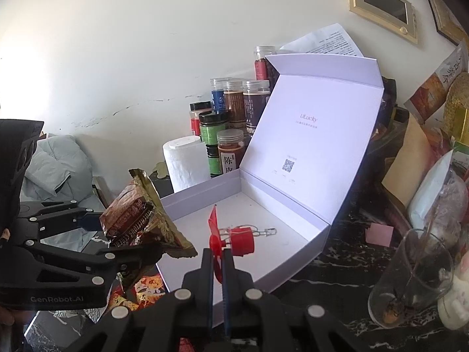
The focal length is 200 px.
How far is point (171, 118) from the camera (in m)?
0.605
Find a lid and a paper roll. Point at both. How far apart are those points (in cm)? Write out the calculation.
Lid: at (308, 146), depth: about 28.8 cm
Paper roll: at (185, 155), depth: about 36.0 cm
Offset across the image: about 20.1 cm
Depth offset = 36.0 - 28.8 = 7.2 cm
Straight-line distance = sqrt(offset across the image^2 + depth offset^2) = sqrt(20.1^2 + 7.2^2) = 21.4 cm
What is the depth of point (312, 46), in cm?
35.0
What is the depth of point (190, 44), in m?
0.449
